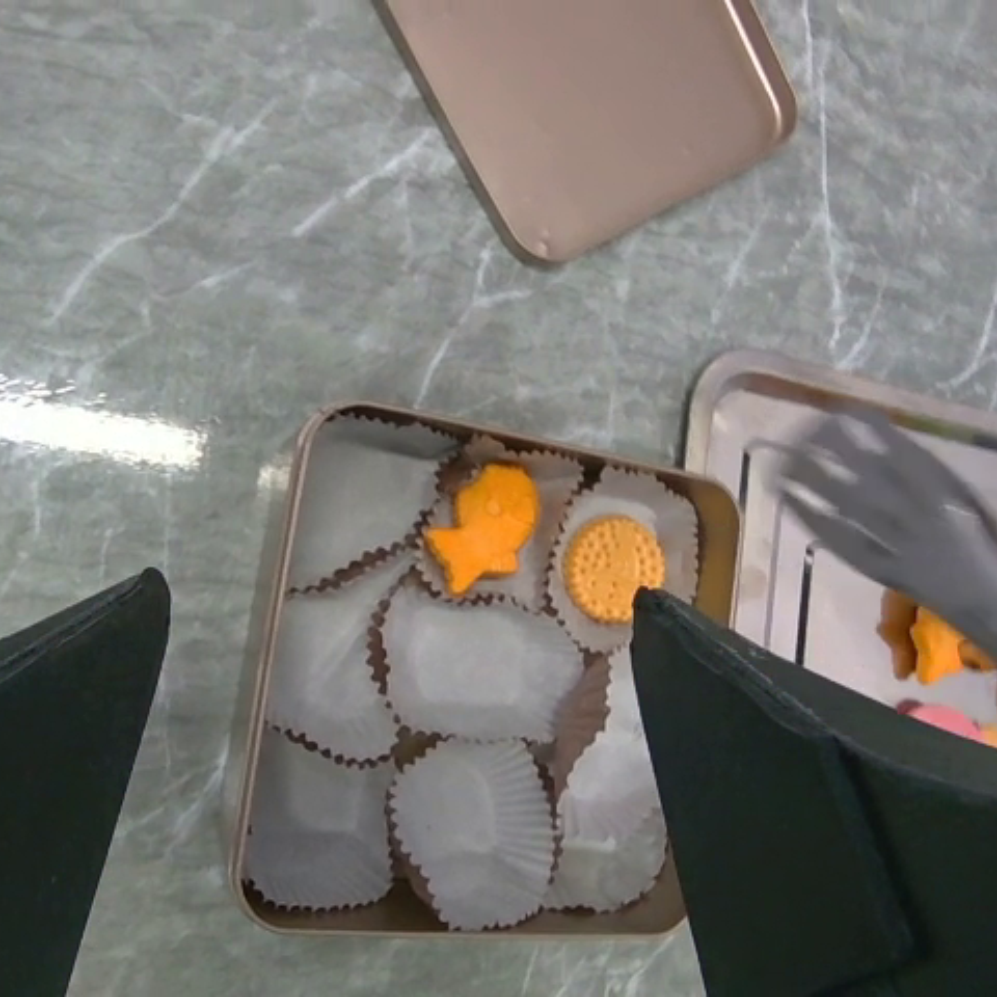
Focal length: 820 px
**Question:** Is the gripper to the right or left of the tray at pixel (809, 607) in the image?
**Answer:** Left.

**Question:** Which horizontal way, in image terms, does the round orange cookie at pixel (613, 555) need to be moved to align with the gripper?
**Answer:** Left.

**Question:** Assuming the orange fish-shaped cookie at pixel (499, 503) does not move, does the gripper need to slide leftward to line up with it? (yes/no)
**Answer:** No.

